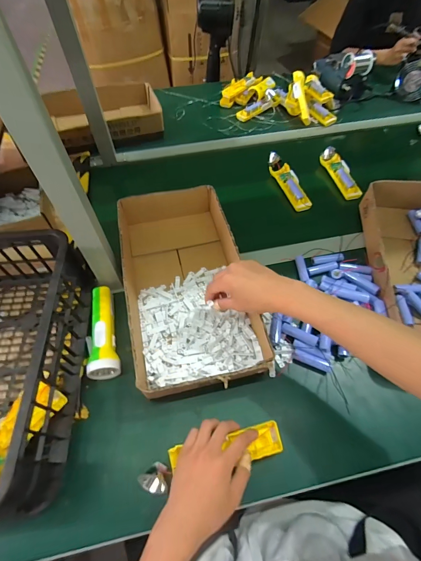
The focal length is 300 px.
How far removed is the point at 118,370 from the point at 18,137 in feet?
1.189

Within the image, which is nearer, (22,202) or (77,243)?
(77,243)

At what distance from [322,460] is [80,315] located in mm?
477

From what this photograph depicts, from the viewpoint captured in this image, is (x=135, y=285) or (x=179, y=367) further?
(x=135, y=285)

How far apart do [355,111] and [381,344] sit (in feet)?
3.193

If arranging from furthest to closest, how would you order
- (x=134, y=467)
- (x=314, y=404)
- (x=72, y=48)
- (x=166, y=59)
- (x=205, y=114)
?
1. (x=166, y=59)
2. (x=205, y=114)
3. (x=72, y=48)
4. (x=314, y=404)
5. (x=134, y=467)

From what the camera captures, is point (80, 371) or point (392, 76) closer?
point (80, 371)

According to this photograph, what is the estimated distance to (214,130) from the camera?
97.6cm

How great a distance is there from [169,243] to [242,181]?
51.0 centimetres

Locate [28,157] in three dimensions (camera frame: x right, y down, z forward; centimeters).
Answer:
(-22.1, -14.9, 36.0)

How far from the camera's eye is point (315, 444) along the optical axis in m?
0.465

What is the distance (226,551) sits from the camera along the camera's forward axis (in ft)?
1.602

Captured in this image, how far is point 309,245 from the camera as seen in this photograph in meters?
0.683

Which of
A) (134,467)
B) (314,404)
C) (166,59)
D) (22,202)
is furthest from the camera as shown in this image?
(166,59)

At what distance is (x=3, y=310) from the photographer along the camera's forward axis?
57.5 cm

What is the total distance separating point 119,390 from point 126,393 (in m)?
0.014

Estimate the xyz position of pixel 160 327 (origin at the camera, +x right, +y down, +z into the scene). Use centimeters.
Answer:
(-9.4, 8.7, 55.3)

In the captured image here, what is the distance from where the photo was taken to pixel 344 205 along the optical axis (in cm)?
77.7

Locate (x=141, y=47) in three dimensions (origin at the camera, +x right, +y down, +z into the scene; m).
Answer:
(-0.483, -1.631, 2.072)

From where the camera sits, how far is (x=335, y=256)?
0.641m

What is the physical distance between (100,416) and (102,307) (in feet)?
0.606

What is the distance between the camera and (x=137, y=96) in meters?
0.997

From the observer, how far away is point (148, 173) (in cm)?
113.7
